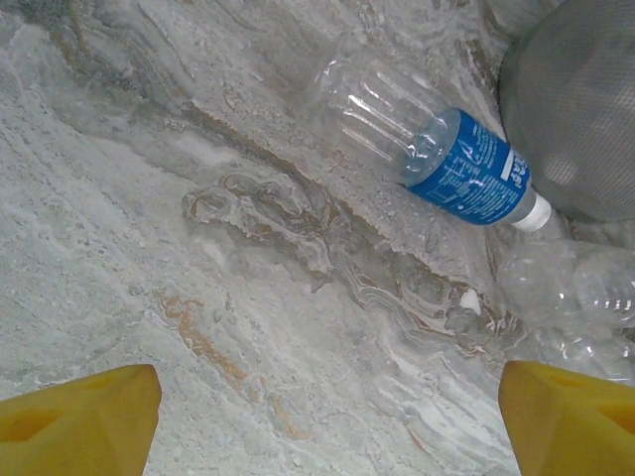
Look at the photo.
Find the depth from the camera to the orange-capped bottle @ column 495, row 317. Not visible.
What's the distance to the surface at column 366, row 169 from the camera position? 29.1 cm.
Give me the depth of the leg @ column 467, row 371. Leg not visible.
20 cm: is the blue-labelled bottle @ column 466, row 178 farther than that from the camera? Yes.
